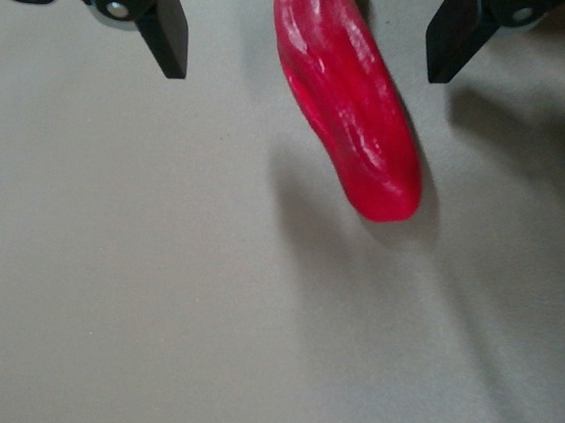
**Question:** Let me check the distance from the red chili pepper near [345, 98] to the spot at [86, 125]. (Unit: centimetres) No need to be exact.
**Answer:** 18

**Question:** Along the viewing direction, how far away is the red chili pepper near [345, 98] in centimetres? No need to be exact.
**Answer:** 14

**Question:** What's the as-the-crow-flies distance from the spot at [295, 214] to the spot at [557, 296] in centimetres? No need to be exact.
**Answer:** 9

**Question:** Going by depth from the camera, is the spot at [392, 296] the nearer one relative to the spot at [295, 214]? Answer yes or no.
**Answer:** Yes

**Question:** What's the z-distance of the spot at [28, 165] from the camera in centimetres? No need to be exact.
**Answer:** 26

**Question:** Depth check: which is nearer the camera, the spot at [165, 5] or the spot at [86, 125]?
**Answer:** spot at [165, 5]

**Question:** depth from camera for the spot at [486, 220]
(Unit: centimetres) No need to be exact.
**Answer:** 14

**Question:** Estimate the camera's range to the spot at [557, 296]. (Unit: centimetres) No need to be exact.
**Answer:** 12

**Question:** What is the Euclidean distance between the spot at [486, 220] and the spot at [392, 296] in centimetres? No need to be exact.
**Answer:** 4

